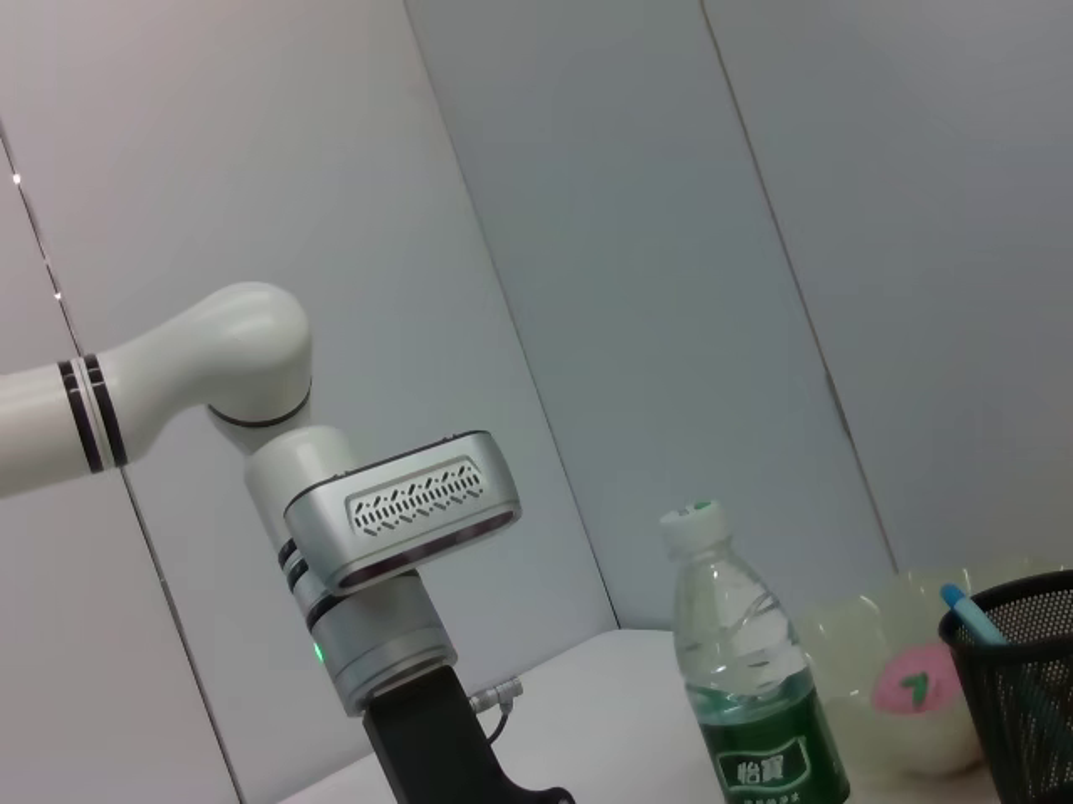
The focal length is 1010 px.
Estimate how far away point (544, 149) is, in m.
0.92
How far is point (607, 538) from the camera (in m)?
1.03
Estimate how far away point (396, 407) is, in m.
0.98
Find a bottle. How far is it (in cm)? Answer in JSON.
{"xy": [750, 695], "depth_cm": 46.7}
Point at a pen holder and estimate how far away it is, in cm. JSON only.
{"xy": [1028, 669], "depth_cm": 39.2}
